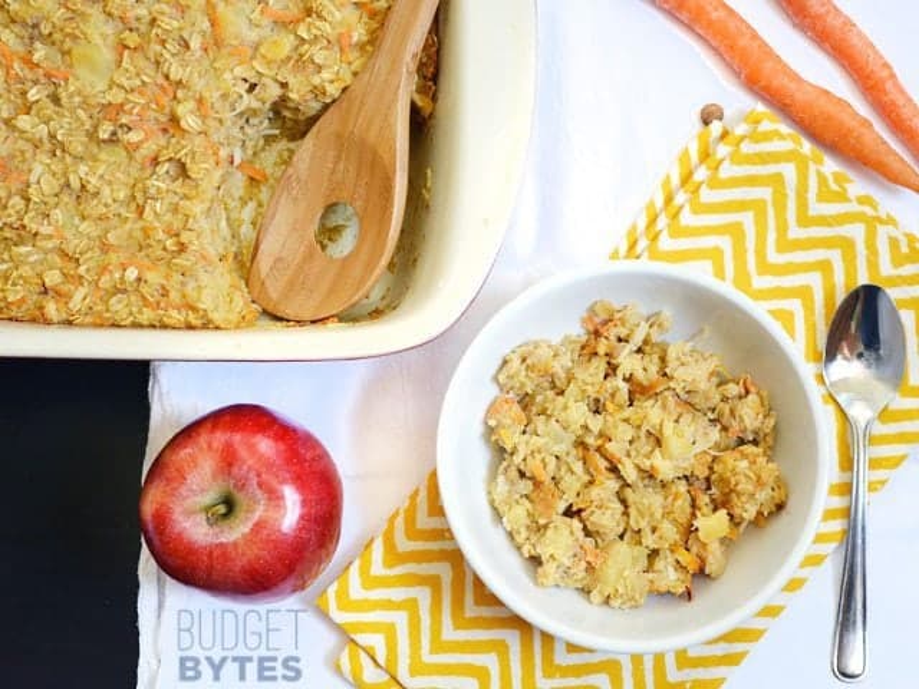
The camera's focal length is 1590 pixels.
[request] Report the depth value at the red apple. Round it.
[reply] 63 cm
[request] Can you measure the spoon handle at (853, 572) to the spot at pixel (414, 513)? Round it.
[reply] 18 cm
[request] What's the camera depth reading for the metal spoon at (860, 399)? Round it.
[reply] 65 cm
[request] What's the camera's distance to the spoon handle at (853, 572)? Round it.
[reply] 65 cm
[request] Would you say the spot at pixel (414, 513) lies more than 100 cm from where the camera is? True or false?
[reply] false
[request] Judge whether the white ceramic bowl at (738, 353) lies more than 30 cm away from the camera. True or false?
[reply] true
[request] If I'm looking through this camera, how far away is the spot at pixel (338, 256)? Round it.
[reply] 65 cm
